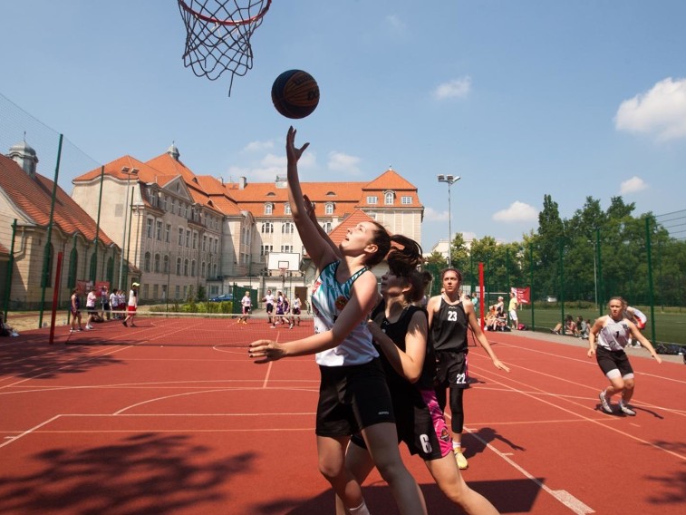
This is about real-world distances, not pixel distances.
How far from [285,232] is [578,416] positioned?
6714 cm

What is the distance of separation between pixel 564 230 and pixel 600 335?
8099 centimetres

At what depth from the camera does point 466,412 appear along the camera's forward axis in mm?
7197

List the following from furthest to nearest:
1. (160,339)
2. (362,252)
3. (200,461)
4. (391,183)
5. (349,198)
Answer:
1. (349,198)
2. (391,183)
3. (160,339)
4. (200,461)
5. (362,252)

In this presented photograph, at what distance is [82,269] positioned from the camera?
31555 mm

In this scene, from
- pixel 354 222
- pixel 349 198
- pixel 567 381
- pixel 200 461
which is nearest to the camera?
pixel 200 461

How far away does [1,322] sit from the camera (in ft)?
53.1

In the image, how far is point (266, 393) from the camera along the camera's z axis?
8.31 m

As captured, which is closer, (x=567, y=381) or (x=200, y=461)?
(x=200, y=461)

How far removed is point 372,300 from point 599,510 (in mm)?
2937

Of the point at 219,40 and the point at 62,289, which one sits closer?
the point at 219,40

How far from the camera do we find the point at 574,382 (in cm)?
1029

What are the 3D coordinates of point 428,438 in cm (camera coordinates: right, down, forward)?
(55, 117, 300)

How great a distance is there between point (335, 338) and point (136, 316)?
3080 centimetres

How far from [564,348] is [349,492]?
16.4m

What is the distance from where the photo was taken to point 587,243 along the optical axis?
22.5m

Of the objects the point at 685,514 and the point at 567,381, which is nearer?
the point at 685,514

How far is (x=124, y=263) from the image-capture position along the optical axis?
41.7 m

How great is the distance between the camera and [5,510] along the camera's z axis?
3.50 metres

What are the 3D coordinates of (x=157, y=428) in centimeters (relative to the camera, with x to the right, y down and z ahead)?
(-242, 222, 587)

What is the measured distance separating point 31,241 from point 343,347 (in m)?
33.4

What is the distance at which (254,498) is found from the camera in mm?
3906

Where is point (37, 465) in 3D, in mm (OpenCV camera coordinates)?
(-3036, 2067, 4444)
